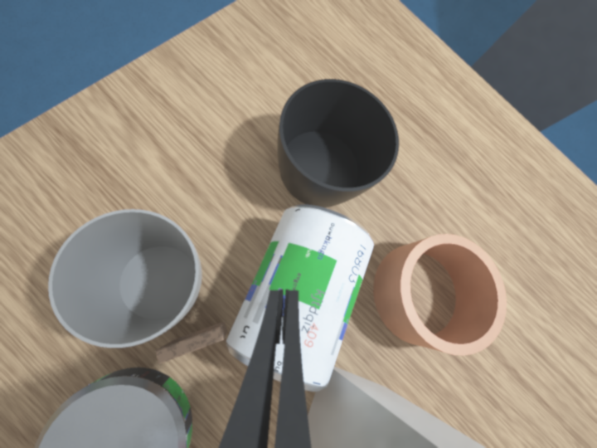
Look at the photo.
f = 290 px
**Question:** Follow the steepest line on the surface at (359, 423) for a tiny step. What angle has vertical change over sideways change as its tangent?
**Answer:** 90 deg

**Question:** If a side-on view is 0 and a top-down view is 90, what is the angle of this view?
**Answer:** 72 deg

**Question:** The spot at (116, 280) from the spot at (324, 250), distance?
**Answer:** 0.160 m

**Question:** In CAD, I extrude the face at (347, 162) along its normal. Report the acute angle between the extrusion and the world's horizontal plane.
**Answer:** 90 deg

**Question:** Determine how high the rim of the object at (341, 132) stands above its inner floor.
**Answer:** 0.061 m

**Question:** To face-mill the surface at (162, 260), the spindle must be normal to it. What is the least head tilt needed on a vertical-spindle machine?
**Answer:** 0 deg

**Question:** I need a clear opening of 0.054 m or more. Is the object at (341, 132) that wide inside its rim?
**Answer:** yes

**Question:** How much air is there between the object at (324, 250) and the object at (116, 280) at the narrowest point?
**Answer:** 0.030 m

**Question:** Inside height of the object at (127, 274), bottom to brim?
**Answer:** 0.068 m

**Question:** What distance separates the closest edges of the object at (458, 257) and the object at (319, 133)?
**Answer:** 0.057 m

